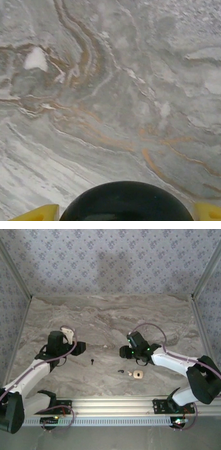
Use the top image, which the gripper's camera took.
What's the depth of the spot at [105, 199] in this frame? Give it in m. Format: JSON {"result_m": 0.080}
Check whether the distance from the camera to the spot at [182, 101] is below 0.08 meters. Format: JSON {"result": false}
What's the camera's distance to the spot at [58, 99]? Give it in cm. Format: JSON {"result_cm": 18.3}
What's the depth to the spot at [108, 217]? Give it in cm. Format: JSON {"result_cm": 7.6}
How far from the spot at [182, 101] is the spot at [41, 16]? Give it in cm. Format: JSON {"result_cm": 12.5}
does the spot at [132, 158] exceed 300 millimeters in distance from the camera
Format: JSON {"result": false}
